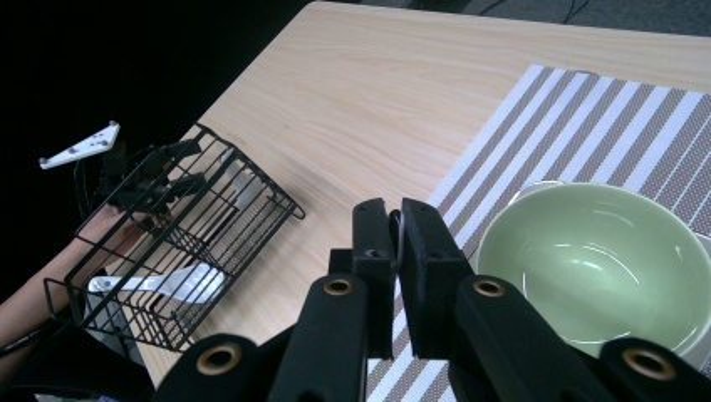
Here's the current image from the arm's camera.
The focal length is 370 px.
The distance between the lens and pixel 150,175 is 0.483 metres.
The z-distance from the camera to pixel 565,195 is 0.250 metres.
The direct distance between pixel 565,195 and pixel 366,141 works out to 0.252 metres.
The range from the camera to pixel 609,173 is 0.307 metres.
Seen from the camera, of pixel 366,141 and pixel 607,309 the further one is pixel 366,141.
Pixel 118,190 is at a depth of 0.437 metres.
